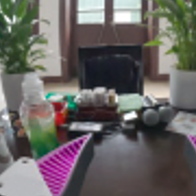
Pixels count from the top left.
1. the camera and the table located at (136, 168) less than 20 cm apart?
no
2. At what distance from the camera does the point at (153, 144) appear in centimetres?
50.5 cm or so.
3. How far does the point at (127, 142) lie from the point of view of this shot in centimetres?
53.2 cm from the camera.
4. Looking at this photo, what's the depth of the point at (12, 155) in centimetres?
47.2 cm, roughly.
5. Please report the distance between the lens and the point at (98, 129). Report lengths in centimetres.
57.1 cm, roughly.
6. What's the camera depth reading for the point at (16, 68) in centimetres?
The point at (16, 68) sits about 72.0 cm away.
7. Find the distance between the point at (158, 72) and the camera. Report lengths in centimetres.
Its depth is about 344.8 cm.
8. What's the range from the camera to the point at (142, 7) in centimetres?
Roughly 330.0 cm.
